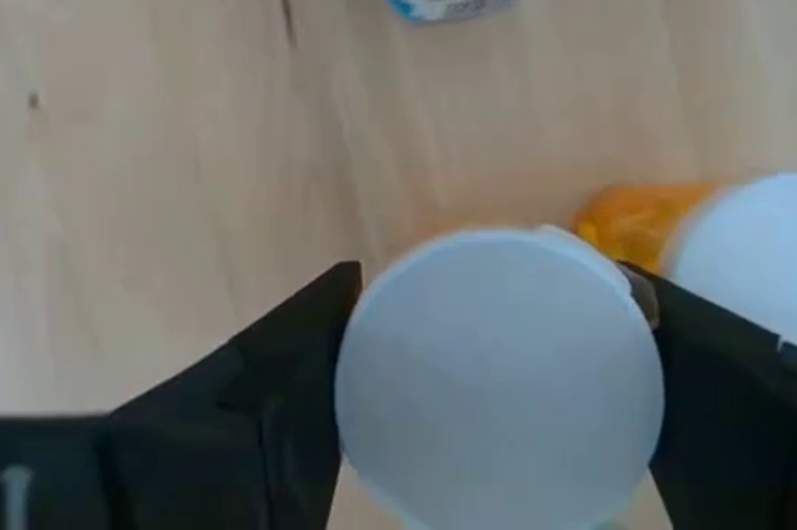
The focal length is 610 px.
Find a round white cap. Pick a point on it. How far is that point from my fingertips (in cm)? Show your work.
Where the fingertips would meet: at (473, 292), depth ≈ 10.9 cm
Round white cap: at (499, 386), depth ≈ 8.0 cm
Forward = object depth − fingertip depth = 8.0 − 10.9 = -2.9 cm
Right of the fingertips ≈ 0.1 cm
Down from the fingertips ≈ 0.7 cm
Straight-line distance = √(forward² + right² + down²) = √((-2.9)² + 0.1² + 0.7²) = 3.0 cm
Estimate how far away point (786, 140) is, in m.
0.165
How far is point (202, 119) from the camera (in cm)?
20.0
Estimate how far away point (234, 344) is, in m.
0.073
